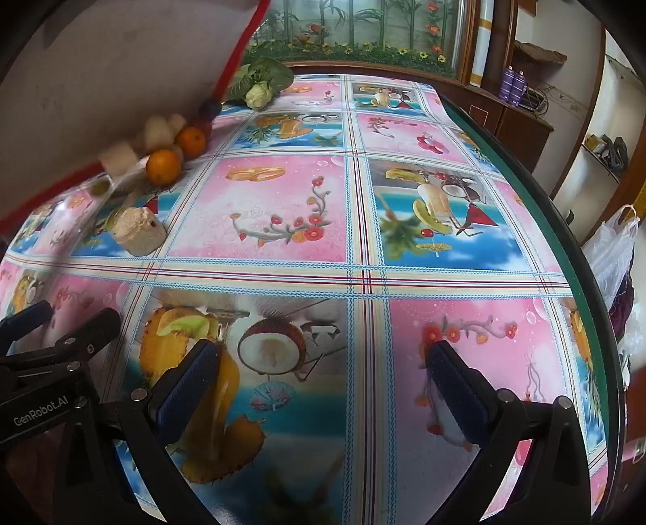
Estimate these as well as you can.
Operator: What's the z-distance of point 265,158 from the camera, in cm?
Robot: 21.5 centimetres
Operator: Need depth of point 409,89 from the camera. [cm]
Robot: 36.0 centimetres
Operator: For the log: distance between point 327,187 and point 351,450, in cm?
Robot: 17.4 centimetres
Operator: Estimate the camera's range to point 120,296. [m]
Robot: 0.127 metres
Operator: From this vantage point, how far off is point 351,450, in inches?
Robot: 3.3 inches
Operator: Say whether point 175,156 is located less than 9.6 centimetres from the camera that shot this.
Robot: Nope
